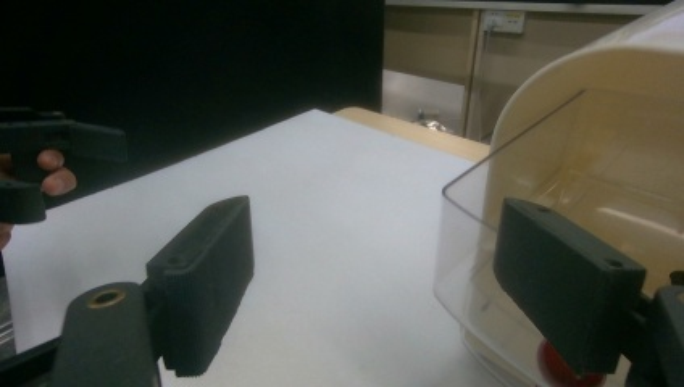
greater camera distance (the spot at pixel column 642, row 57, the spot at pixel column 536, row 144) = The spot at pixel column 536, row 144
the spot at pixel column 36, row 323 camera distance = 31 cm
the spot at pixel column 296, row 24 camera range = 106 cm
